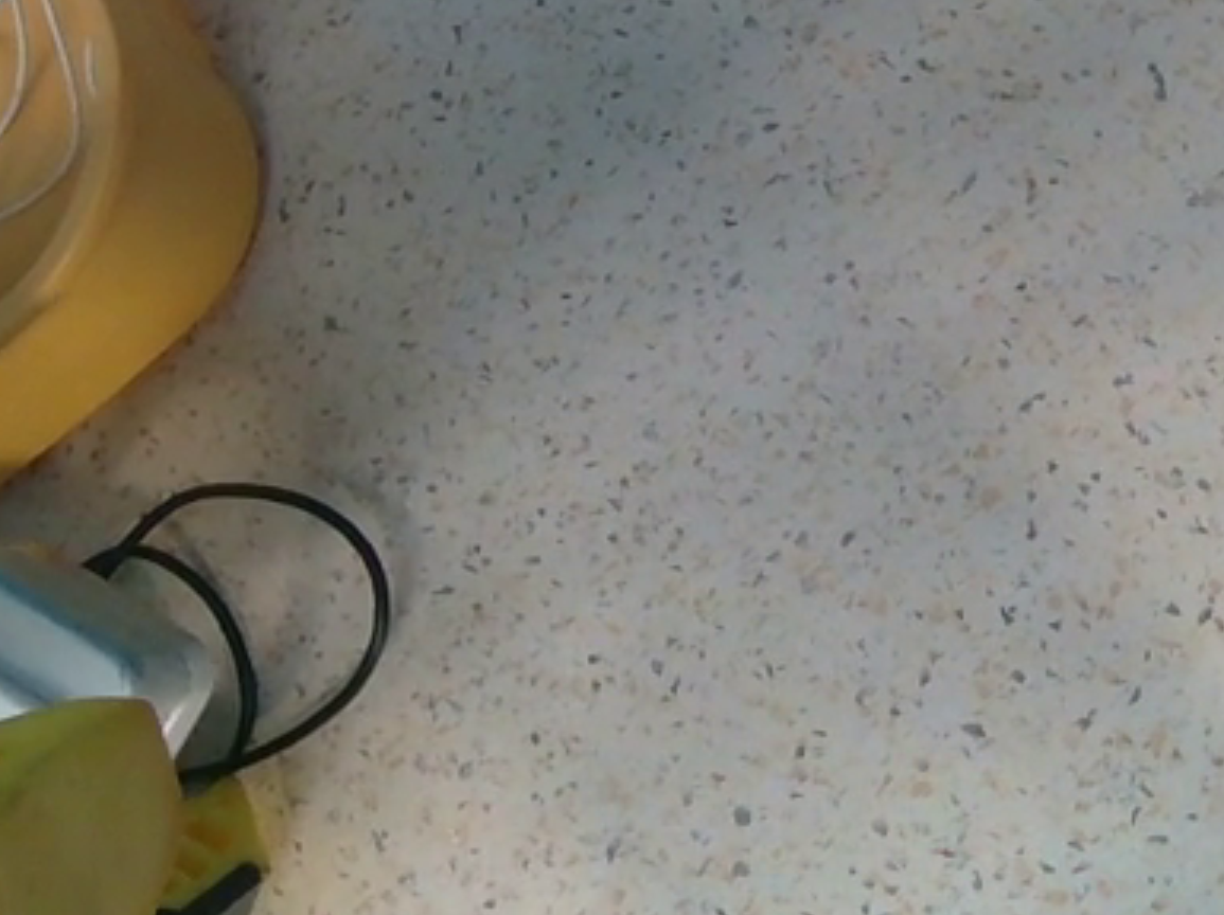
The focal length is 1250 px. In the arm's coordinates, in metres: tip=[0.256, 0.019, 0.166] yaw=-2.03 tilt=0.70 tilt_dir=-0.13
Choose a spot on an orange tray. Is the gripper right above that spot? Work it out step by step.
Orange tray: pixel (195, 211)
Spot straight below the gripper: (1000, 629)
Error right in the picture ~ -0.163 m
Error up in the picture ~ 0.088 m
Picture right, in the arm's axes = (cos(yaw), sin(yaw)) = (cos(-2.03), sin(-2.03)) = (-0.443, -0.896)
Picture up, in the arm's axes = (-sin(yaw), cos(yaw)) = (0.896, -0.443)
Move = error right * picture right + error up * picture up = -0.163 * (-0.443, -0.896) + 0.088 * (0.896, -0.443) = (0.151, 0.107) m
Target = tip + move = (0.256, 0.019) + (0.151, 0.107) = (0.407, 0.126) m
Distance to move = sqrt(0.151**2 + 0.107**2) = 0.185 m
Lined up (within 0.02 m)? 0.185 >= 0.02, so no
